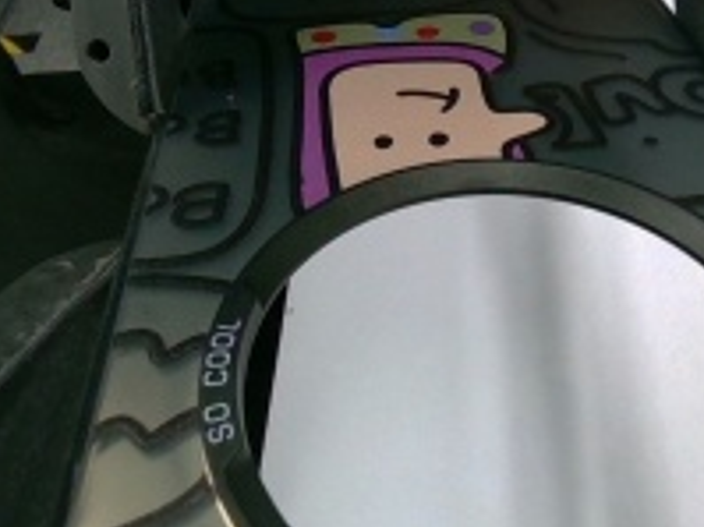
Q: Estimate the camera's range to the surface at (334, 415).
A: about 6.3 cm
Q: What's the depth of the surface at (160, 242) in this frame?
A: about 7.7 cm
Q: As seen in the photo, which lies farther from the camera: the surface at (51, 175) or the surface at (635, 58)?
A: the surface at (51, 175)
